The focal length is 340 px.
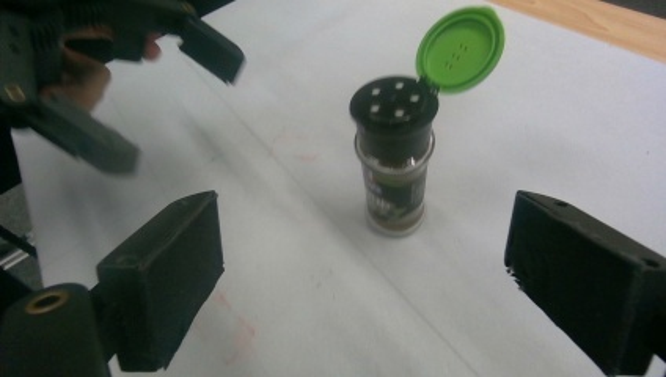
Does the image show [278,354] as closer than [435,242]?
Yes

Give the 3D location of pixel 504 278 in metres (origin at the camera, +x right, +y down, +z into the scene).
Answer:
(0.105, 0.054, 0.206)

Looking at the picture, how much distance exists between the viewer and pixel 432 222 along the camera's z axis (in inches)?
9.24

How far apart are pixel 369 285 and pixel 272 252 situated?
0.238ft

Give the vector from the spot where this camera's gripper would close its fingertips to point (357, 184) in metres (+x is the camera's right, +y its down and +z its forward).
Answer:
(0.011, -0.012, 0.151)

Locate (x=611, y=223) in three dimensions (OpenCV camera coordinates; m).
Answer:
(0.178, 0.022, 0.215)

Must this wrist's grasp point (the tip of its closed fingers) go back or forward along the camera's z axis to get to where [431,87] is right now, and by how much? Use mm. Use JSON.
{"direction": "forward", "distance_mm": 46}

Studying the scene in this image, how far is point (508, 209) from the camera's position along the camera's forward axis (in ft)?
0.758

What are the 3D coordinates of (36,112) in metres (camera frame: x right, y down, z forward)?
(-0.116, -0.030, 0.133)

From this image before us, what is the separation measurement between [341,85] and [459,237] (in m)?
0.185

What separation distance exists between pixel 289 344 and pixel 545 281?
6.36 inches

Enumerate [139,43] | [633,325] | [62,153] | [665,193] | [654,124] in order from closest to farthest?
1. [633,325]
2. [139,43]
3. [665,193]
4. [654,124]
5. [62,153]

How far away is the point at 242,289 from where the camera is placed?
230 mm

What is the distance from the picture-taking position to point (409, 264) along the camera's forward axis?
0.725ft

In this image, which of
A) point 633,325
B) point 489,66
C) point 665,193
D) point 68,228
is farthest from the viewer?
point 68,228

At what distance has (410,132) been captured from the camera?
0.149 metres

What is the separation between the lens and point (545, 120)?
267 mm

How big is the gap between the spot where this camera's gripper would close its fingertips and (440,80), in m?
0.087

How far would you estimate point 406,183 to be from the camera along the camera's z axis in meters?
0.181

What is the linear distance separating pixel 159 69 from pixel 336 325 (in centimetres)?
35.3

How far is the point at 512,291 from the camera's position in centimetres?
20.2

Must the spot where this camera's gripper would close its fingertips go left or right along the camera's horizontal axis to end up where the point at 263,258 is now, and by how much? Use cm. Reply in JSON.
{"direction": "left", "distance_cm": 5.7}

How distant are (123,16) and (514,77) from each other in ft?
0.970

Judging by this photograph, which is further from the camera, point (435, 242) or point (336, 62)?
point (336, 62)

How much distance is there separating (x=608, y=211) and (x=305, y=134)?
228 millimetres

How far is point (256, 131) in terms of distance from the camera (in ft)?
1.029
